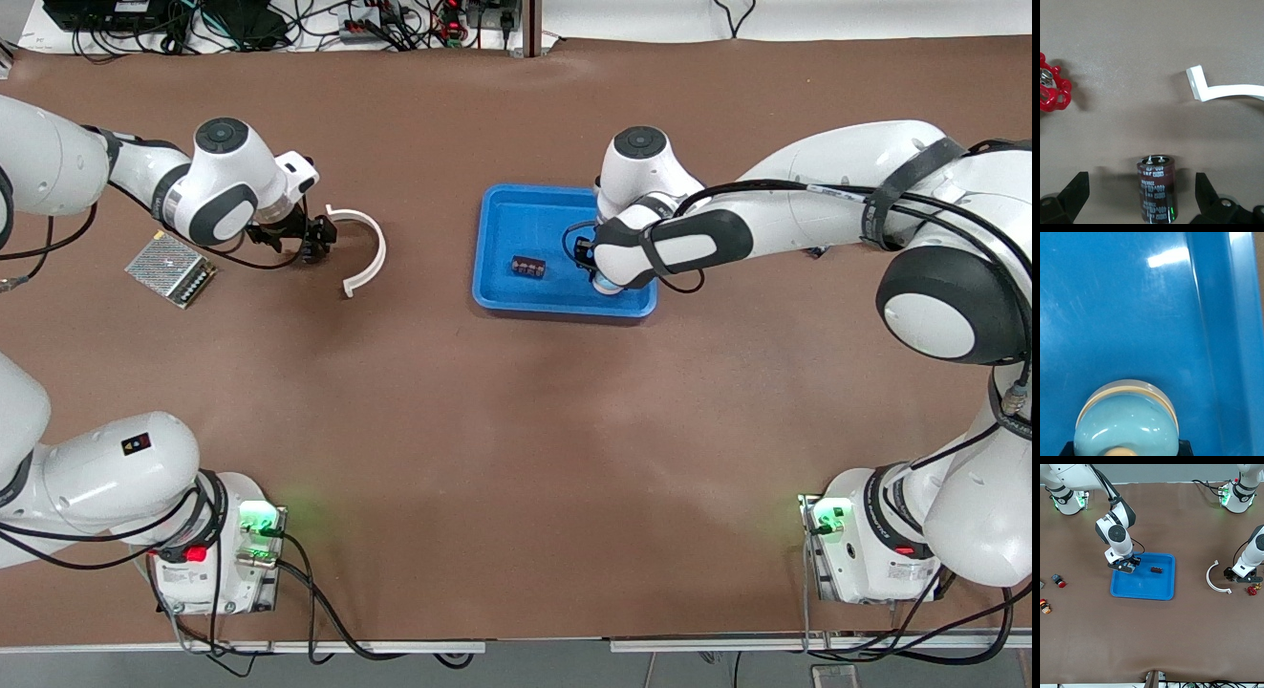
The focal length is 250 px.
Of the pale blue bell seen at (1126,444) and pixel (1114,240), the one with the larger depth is pixel (1114,240).
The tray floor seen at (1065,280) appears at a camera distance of 153 mm.
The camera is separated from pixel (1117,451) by 117 mm.
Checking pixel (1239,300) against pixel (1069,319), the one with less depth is pixel (1239,300).
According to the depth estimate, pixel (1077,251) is 151 mm from the camera.
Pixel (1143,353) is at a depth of 161 mm.
